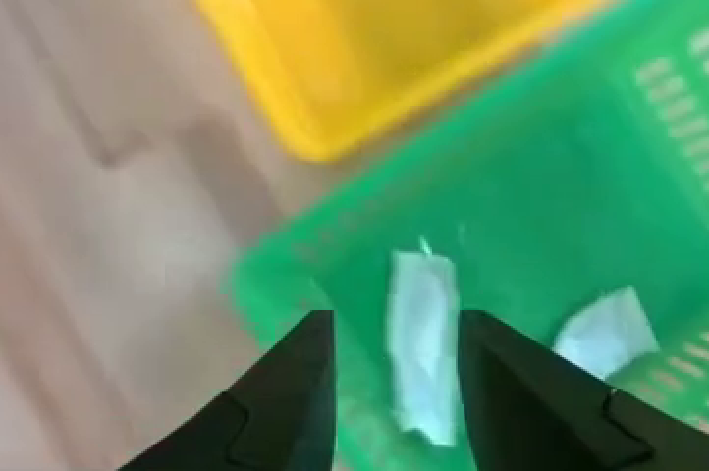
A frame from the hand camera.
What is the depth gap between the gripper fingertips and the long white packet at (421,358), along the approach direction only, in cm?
8.0
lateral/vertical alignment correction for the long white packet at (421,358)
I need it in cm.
right: 1.2 / down: 5.1
